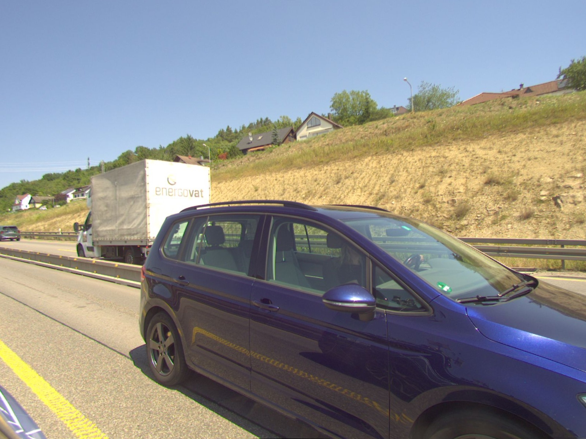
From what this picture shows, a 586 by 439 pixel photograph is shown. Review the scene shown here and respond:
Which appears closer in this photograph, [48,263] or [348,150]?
[48,263]

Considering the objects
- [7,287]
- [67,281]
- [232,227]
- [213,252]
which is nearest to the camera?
[232,227]

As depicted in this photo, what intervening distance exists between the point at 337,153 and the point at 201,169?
800 inches

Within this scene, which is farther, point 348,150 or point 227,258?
point 348,150

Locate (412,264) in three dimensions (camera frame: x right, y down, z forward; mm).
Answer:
(1117, 408, 3413)

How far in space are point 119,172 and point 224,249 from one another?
881cm

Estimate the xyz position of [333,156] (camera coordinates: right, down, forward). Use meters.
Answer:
(3.36, -5.09, 30.12)

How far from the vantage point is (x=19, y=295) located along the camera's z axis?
7971mm

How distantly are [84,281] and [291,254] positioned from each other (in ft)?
26.9

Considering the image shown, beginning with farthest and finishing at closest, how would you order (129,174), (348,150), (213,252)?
(348,150)
(129,174)
(213,252)

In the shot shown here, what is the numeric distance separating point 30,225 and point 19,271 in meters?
65.8

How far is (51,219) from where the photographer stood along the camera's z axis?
201 feet

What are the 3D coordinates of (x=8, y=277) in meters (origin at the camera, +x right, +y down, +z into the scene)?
(-8.61, 1.70, 11.11)

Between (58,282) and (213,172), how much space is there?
5174 mm

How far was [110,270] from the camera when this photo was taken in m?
9.67

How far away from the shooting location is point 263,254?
4.01 meters

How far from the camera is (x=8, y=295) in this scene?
8048 mm

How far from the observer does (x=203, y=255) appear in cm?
445

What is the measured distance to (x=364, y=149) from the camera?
28.4 metres

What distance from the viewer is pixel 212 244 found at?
4.58 metres

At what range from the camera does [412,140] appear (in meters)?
26.2

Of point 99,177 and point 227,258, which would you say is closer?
point 227,258

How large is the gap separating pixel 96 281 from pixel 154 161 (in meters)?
3.55
